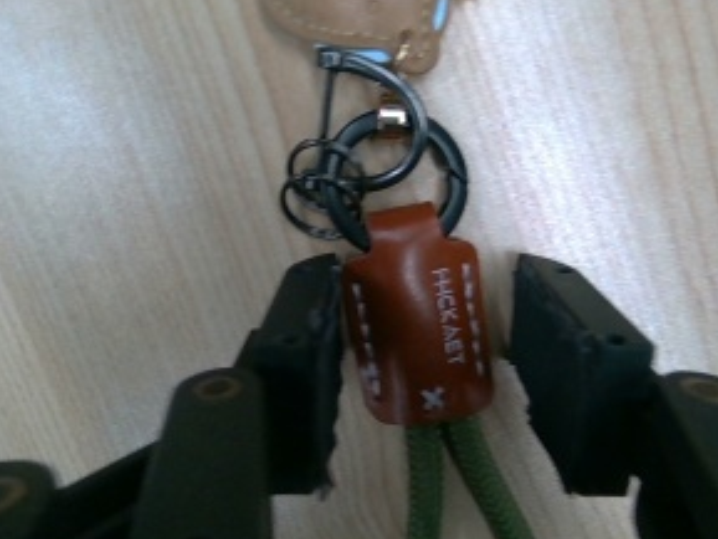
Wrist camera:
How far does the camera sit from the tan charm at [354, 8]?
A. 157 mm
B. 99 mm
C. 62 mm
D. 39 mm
B.
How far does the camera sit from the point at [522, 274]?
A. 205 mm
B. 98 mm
B.
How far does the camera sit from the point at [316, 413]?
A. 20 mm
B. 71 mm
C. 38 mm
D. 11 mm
B.
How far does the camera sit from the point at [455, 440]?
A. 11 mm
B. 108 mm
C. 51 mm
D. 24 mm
B.
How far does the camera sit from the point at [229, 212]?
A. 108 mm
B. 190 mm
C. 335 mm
A.
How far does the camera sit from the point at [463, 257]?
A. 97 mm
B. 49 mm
A.
